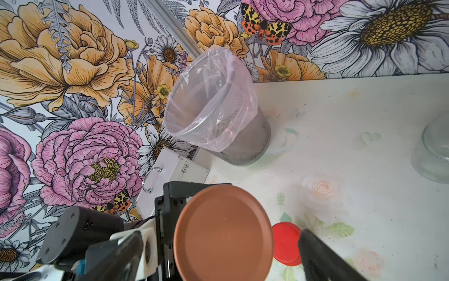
### Suppose a leash fixed at the camera lets a toy go as far as the red lid at (286,230) at most. Could the toy get to the brown lid at (223,244)?
yes

### A time-of-flight sensor at the camera times light round trips. Which gives the shorter round trip: the red lid at (286,230) or the brown lid at (223,244)?
the brown lid

### Relative to the red lid at (286,230), does the gripper go toward or away from it when sliding slightly left in the camera's view?
away from

